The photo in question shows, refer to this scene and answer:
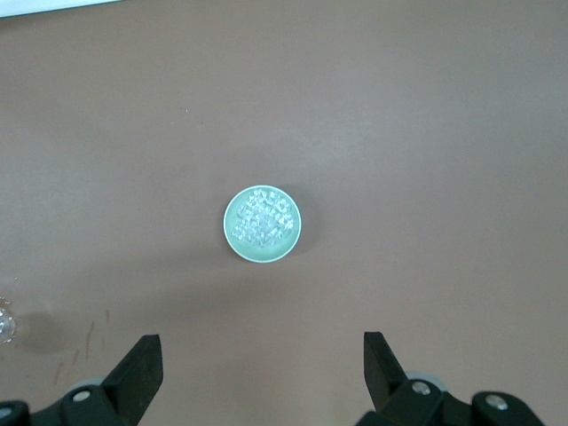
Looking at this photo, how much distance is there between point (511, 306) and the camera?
0.661m

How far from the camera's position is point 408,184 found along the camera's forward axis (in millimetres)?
641

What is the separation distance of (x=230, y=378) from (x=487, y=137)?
673 mm

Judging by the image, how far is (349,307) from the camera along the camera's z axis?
0.660 meters

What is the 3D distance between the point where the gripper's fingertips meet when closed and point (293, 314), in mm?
515

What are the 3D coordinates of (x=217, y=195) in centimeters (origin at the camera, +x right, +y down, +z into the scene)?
(-12.7, -3.5, 64.2)

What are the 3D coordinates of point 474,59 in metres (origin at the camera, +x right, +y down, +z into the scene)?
(0.344, -0.283, 0.622)

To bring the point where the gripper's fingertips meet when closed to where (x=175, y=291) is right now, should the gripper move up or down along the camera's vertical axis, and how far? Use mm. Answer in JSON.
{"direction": "down", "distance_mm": 88}

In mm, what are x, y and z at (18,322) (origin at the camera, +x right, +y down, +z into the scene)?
(-520, 210, 660)

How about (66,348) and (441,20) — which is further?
(66,348)

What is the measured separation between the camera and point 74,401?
10.0cm

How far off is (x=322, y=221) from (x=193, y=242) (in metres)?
0.246

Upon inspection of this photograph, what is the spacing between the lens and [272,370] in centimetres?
66.9

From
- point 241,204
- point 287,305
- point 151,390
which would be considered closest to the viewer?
point 151,390

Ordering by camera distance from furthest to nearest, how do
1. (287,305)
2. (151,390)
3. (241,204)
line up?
(287,305), (241,204), (151,390)

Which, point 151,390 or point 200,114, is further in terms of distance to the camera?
point 200,114

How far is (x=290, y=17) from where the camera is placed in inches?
24.19

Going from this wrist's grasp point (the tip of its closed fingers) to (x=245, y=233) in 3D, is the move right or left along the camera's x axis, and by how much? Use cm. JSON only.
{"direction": "left", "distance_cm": 6.2}

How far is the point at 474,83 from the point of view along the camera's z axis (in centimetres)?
62.5

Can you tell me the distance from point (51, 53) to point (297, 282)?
2.029 feet

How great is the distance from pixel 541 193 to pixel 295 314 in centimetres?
52.1

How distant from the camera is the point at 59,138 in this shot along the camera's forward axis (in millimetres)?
632

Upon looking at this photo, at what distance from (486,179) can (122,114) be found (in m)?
0.688

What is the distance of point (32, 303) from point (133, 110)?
42.0cm

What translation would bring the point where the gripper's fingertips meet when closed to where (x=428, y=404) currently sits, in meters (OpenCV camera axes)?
(0.051, -0.006, -0.067)

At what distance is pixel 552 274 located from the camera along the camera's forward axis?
2.151 feet

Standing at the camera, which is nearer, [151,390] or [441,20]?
[151,390]
